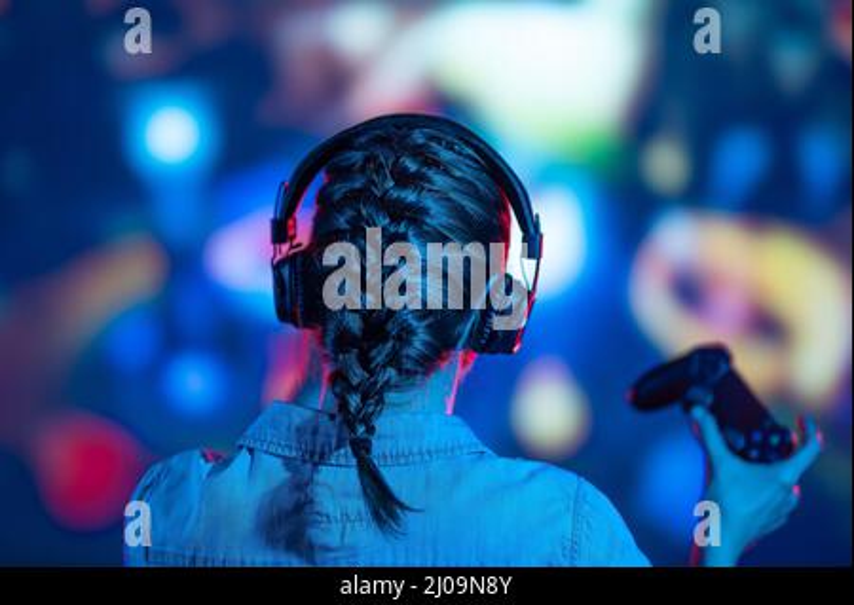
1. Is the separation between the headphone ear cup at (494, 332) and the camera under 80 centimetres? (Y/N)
N
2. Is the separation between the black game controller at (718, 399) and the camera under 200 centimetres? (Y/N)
Y
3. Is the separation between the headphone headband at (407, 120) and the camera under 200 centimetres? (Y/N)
Y
